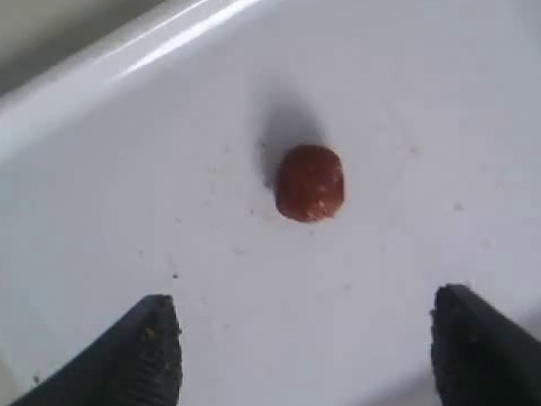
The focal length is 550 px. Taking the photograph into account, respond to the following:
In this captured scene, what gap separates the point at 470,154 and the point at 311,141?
0.06 m

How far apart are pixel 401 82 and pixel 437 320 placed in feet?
0.40

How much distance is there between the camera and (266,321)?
228 millimetres

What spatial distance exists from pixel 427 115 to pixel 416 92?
0.034 ft

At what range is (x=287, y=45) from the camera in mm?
212

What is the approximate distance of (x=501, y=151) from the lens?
0.22 metres

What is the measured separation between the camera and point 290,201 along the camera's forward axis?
20.2 cm

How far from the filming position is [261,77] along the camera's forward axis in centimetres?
21.4

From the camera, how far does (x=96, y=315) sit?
0.751 feet

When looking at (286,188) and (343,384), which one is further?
(343,384)

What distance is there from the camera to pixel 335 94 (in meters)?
0.21

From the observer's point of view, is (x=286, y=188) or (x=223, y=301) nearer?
(x=286, y=188)

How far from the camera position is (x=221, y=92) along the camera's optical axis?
8.47 inches

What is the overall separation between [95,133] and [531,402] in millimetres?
186

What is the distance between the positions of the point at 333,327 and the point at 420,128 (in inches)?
3.48

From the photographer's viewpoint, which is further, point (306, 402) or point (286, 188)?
point (306, 402)

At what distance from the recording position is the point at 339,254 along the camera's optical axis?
223mm

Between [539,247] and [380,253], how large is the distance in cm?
6.4

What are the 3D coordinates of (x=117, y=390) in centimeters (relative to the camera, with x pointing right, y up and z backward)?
(-2.3, -2.9, -8.8)

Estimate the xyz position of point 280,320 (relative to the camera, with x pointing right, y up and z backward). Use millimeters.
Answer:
(4, -48, -228)

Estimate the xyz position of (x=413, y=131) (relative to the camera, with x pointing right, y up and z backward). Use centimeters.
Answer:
(5.7, 2.8, -21.6)
